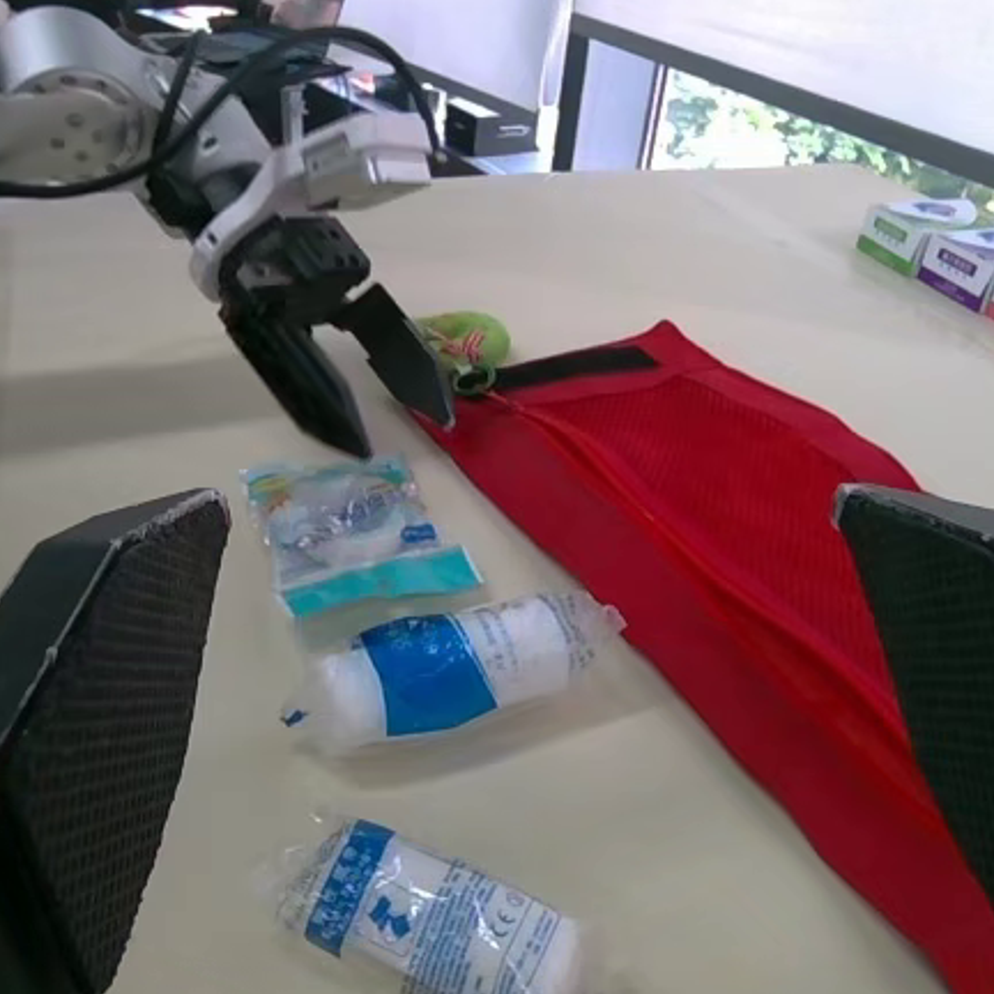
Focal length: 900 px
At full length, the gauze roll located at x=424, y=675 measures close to 4.4 inches.
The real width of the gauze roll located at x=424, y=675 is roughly 1.4 inches.
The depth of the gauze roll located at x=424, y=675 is 10.7 inches.
